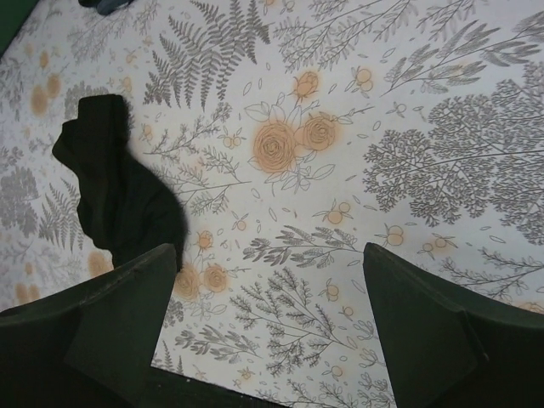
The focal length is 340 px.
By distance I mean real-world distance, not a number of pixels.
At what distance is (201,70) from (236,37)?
4.6cm

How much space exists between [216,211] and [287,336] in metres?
0.131

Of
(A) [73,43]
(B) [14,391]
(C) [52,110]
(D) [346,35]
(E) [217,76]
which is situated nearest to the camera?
(B) [14,391]

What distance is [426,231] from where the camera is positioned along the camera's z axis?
0.763ft

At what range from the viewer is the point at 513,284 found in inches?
8.30

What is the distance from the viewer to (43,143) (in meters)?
0.449

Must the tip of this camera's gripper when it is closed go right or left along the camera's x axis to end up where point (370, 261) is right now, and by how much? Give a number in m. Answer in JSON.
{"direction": "right", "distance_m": 0.042}

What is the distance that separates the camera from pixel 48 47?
1.379ft

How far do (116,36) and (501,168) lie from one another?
384 mm

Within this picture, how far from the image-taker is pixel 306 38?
25.9cm

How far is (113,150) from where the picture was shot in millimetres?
341

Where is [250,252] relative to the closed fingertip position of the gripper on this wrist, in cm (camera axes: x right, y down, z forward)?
(-1.9, 2.1, 15.6)

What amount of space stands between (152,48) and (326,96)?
0.197 metres

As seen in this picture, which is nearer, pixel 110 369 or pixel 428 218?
pixel 110 369

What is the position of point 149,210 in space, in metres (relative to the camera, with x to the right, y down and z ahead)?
(-0.121, 0.003, 0.327)

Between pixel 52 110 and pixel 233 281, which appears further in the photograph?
pixel 52 110

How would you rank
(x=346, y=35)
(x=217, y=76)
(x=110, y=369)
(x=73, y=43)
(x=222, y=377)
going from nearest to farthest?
(x=110, y=369)
(x=346, y=35)
(x=217, y=76)
(x=222, y=377)
(x=73, y=43)

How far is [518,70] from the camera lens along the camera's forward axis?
0.198m

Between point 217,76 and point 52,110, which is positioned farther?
point 52,110

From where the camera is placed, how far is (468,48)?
0.209 meters

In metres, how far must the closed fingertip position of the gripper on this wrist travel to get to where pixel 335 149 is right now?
0.135

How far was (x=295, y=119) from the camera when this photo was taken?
27.0 cm

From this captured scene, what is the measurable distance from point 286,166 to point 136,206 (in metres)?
0.158

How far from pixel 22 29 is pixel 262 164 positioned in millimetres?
413

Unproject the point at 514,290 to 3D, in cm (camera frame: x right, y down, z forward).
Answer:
(15.5, 5.3, 21.1)

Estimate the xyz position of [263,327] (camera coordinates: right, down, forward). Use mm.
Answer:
(-8, 111, 307)

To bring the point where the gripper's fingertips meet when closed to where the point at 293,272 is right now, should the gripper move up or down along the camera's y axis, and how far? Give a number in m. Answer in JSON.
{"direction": "down", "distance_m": 0.036}
